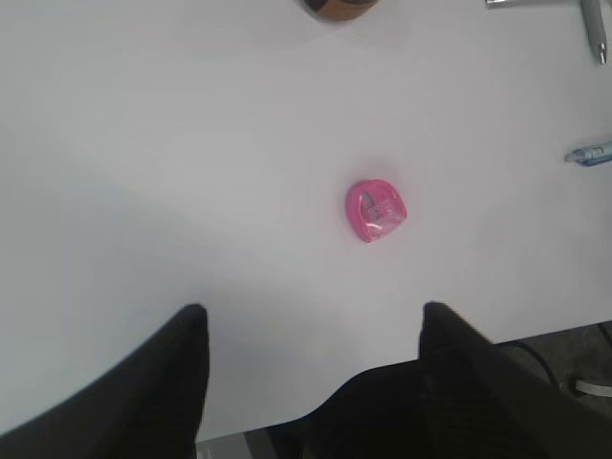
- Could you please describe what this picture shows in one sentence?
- A small, shiny pink object that looks like a pencil sharpener lies on a white table, with pen-like items and a partly visible brown, round object near the edges and dark gripper fingers in the foreground.
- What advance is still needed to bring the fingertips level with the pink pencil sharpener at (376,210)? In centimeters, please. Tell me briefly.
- Approximately 19.7 centimetres.
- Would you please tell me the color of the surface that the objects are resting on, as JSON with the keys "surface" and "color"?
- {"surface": "table", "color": "white"}
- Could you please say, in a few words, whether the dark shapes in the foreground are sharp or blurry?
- Blurry and out of focus.
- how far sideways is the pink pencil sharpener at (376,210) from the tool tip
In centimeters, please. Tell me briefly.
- I'd say 4.3 centimetres to the right.
